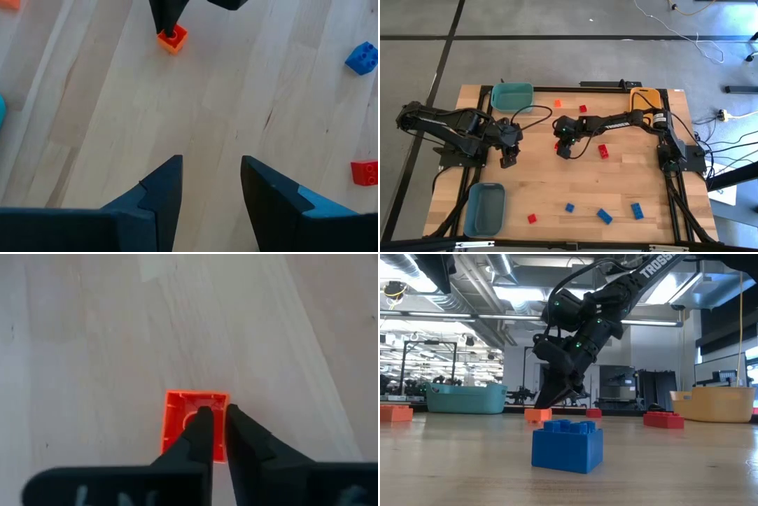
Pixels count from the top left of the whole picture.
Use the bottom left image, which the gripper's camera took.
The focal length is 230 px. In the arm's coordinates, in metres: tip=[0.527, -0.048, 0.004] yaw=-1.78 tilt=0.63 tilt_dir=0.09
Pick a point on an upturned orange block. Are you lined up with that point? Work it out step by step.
Upturned orange block: at (175, 413)
Spot straight below the gripper: (224, 419)
Gap right in the picture ≈ -0.021 m
Gap up in the picture ≈ 0.002 m
Picture right, in the arm's axes = (cos(yaw), sin(yaw)) = (cos(-1.78), sin(-1.78)) = (-0.208, -0.978)
Picture up, in the arm's axes = (-sin(yaw), cos(yaw)) = (0.978, -0.208)
Move = gap right × picture right + gap up × picture up = -0.021 × (-0.208, -0.978) + 0.002 × (0.978, -0.208) = (0.006, 0.020) m
New position = tip + move = (0.527, -0.048) + (0.006, 0.020) = (0.533, -0.028) m
Distance to move = √(0.006² + 0.020²) = 0.021 m
Lined up (within 0.02 m)? 0.021 ≥ 0.02, so no
